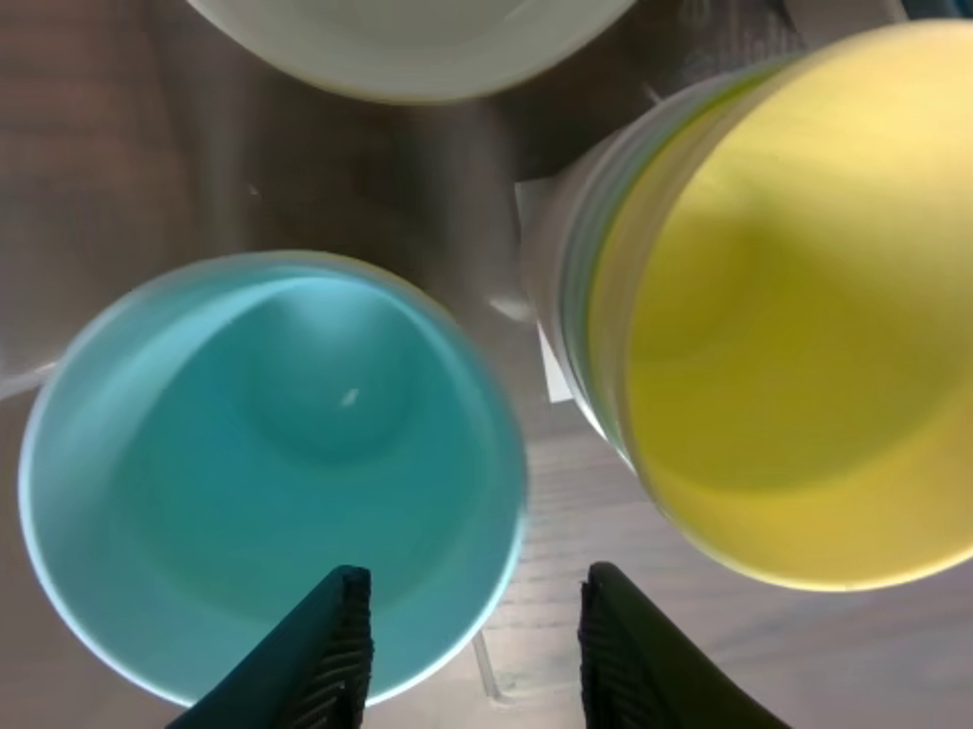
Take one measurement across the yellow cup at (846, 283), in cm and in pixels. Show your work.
Physical size ≈ 7.5 cm
Endpoints: (846, 41), (846, 588)
Apparent size = 588 - 41 = 547 px
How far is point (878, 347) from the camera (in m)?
0.13
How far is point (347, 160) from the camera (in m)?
0.20
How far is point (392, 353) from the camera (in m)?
0.20
